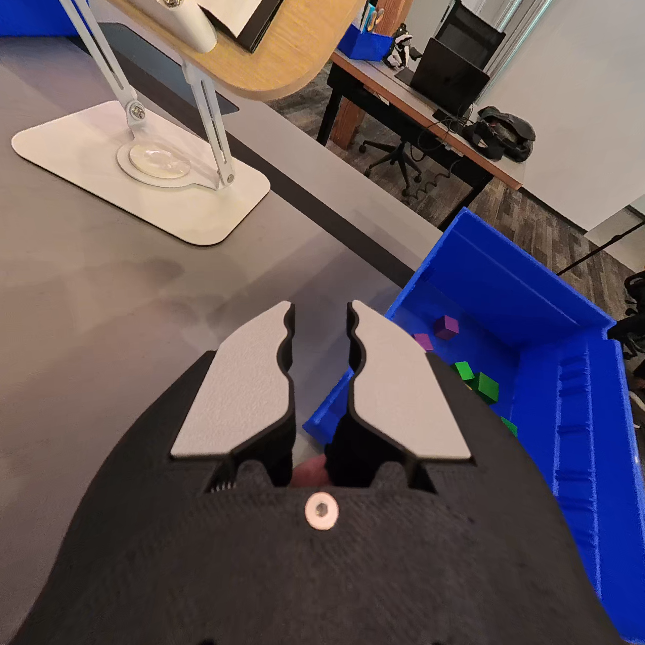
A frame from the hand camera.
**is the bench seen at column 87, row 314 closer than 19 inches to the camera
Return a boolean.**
true

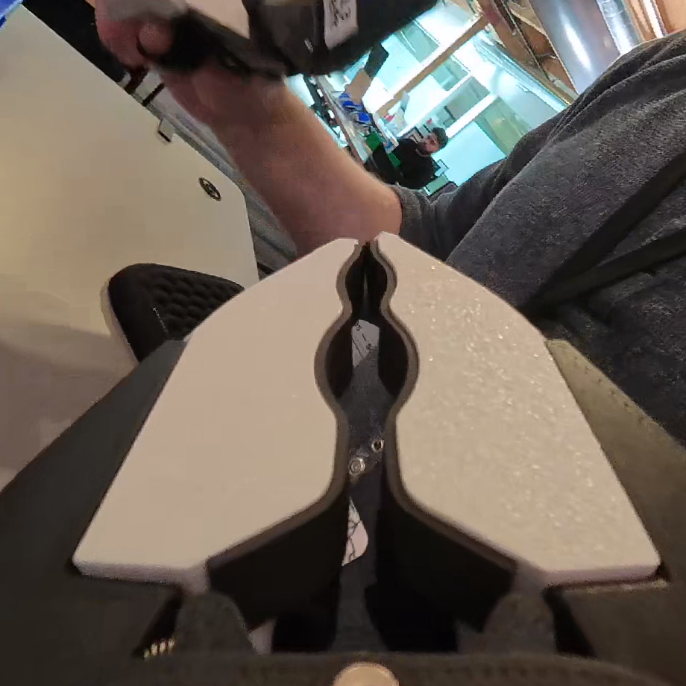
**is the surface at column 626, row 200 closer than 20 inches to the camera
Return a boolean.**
true

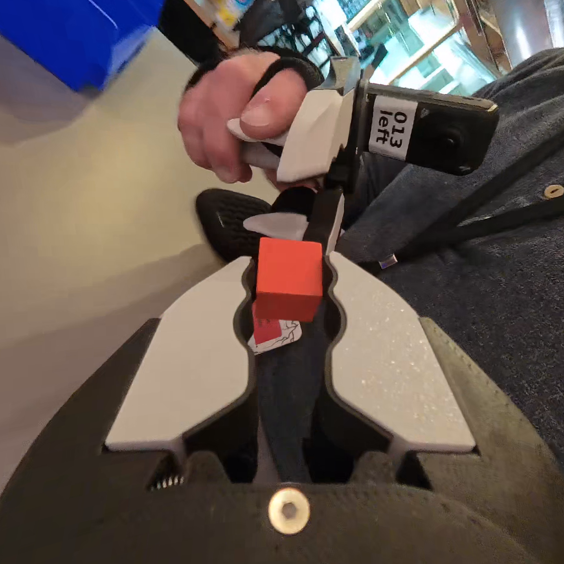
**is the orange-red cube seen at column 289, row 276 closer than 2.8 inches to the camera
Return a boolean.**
false

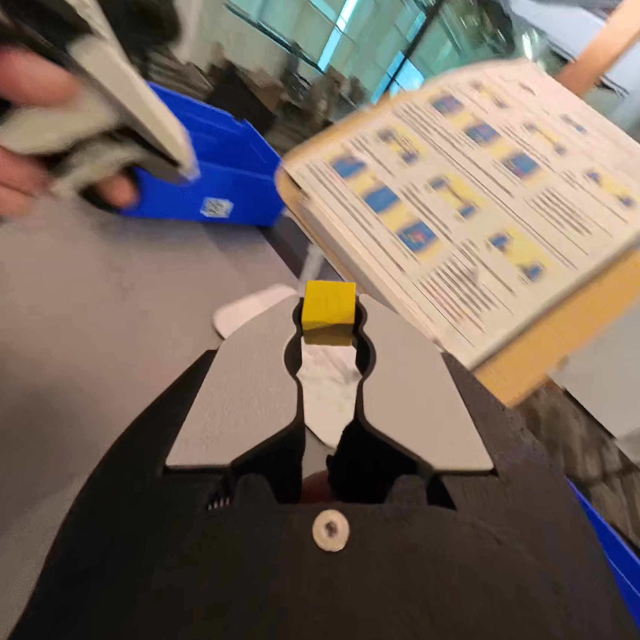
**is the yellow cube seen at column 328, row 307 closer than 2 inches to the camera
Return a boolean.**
false

